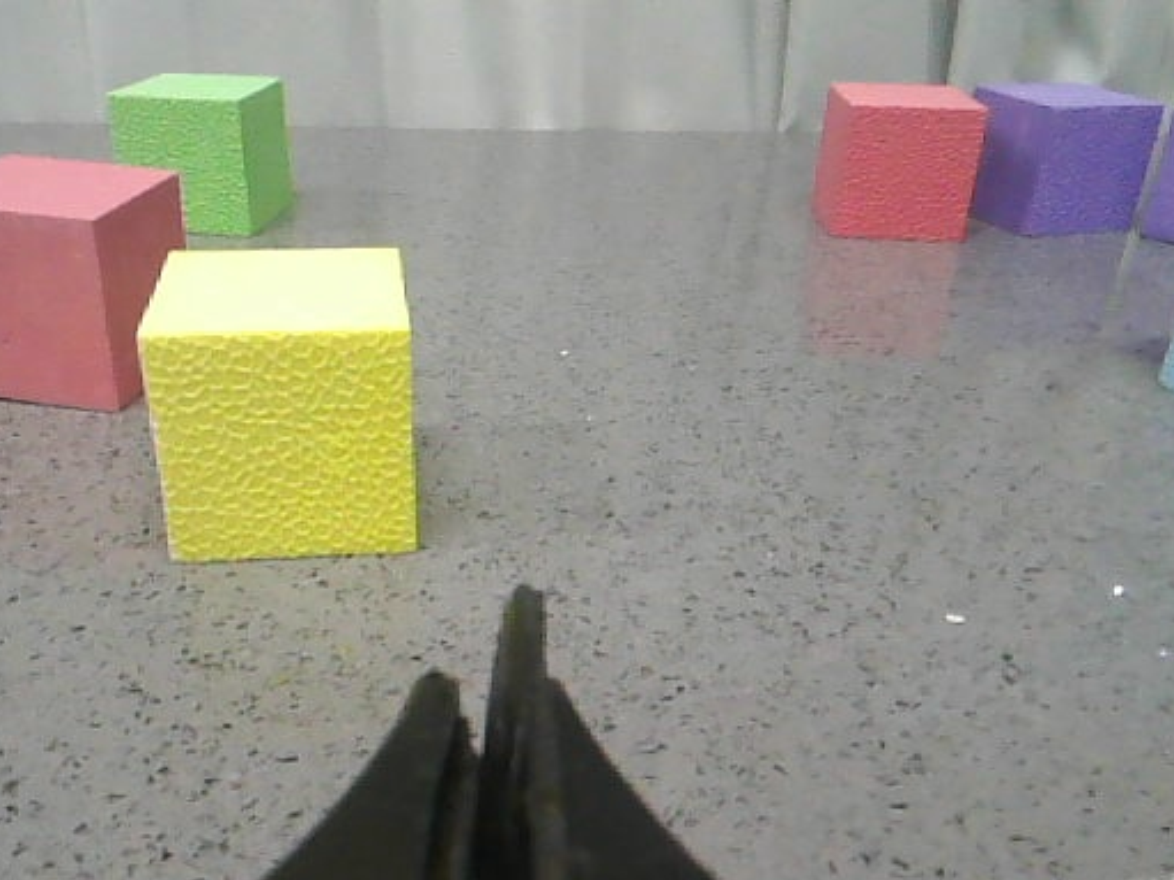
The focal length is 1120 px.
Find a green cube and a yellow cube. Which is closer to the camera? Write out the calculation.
Green cube: at (210, 127), depth ≈ 49.4 cm
Yellow cube: at (276, 350), depth ≈ 25.2 cm
Depths: 25.2 < 49.4
Closer: yellow cube
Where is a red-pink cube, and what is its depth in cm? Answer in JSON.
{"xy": [42, 251], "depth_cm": 32.8}
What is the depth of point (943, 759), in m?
0.22
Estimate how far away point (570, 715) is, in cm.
10.6
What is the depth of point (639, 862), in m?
0.08
